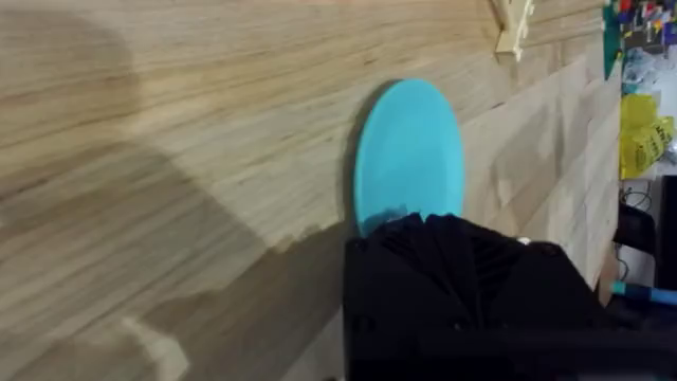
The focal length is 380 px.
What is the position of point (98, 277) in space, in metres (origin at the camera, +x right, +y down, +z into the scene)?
(-0.067, 0.024, 0.109)

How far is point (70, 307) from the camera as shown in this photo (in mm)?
104

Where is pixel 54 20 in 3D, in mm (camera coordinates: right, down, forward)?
(-72, -44, 99)

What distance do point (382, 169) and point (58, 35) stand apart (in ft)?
0.462

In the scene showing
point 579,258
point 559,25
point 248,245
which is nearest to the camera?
point 248,245

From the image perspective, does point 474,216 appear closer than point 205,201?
No

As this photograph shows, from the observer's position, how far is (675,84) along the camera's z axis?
1.971 m

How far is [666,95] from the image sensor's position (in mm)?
1985

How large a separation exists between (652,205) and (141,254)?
259.3 centimetres

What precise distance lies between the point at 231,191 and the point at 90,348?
63mm

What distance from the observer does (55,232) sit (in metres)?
0.101

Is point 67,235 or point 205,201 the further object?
point 205,201

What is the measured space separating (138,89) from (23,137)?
0.031m

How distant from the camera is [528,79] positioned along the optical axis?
379mm

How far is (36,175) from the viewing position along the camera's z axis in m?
0.097

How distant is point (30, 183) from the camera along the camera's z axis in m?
0.097

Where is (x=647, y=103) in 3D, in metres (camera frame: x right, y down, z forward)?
(1.433, -0.418, 1.766)

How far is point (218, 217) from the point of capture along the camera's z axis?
0.136m

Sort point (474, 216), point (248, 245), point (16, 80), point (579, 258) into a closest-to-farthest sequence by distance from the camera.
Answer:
point (16, 80)
point (248, 245)
point (474, 216)
point (579, 258)

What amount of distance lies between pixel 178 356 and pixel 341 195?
95 millimetres

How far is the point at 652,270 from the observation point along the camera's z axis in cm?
219.2

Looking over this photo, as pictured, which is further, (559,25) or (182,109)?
(559,25)

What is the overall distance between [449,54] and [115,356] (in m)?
0.244
